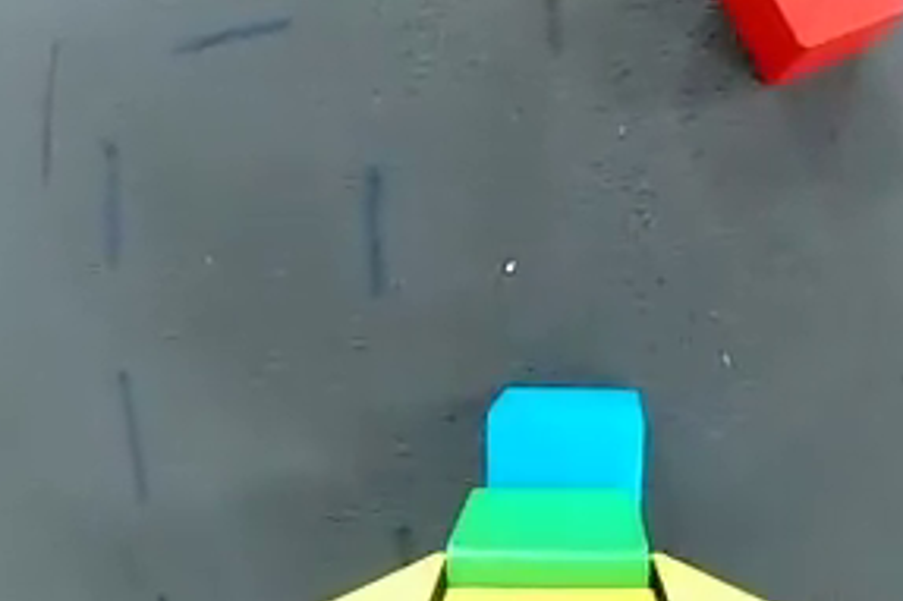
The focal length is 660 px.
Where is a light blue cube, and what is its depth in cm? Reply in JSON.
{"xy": [555, 438], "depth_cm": 12.3}
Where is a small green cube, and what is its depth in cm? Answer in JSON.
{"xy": [520, 536], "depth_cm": 10.2}
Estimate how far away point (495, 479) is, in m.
0.124
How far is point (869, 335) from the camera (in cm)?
14.5
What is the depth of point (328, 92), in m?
0.153
